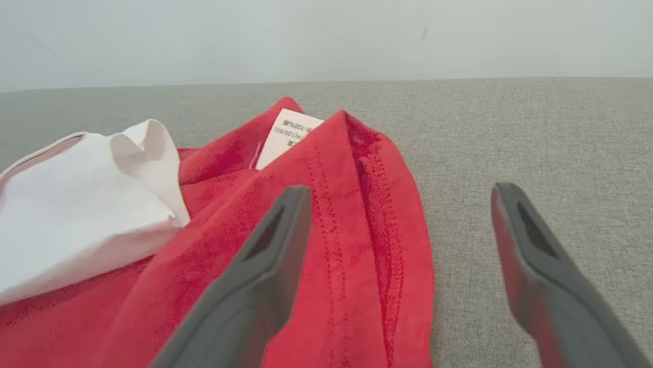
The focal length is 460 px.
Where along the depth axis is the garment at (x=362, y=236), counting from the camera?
0.177 m

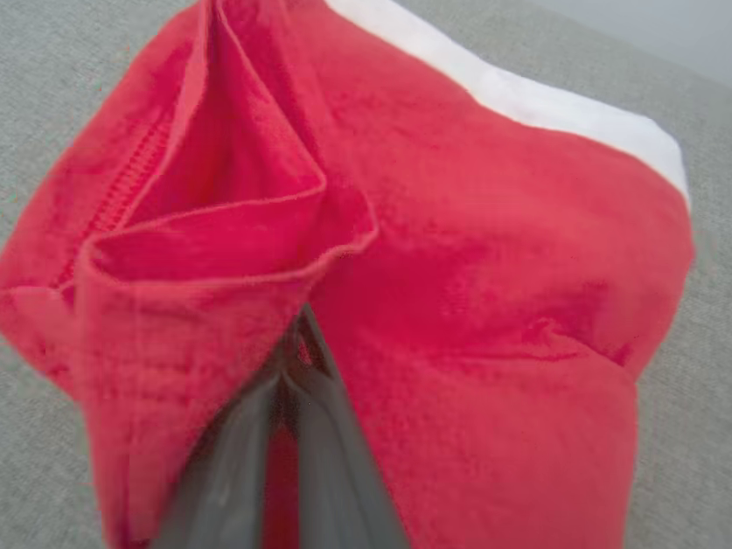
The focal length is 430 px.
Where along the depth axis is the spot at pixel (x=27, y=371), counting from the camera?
0.105 m

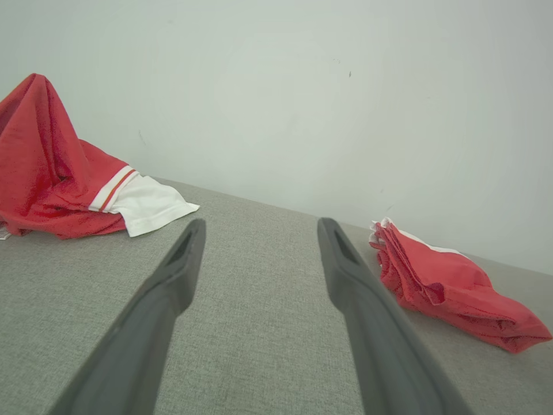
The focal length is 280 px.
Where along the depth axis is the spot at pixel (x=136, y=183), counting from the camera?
0.345 m

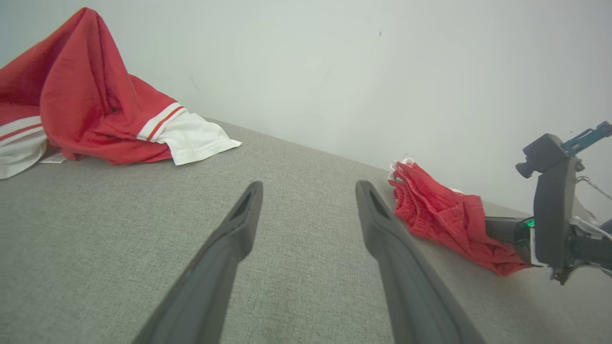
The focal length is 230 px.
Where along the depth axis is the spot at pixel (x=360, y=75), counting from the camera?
0.544 m

